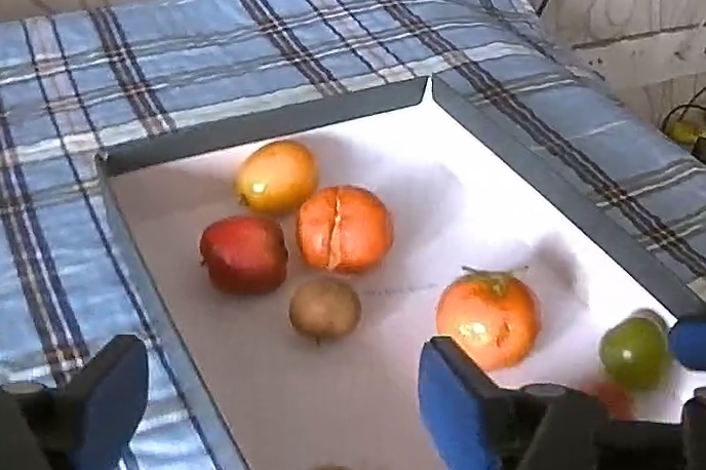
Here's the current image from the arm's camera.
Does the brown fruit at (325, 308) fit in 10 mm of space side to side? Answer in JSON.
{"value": false}
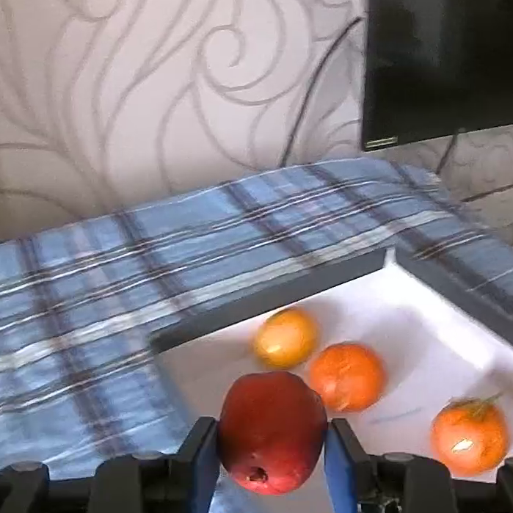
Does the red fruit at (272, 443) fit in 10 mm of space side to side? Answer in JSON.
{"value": false}
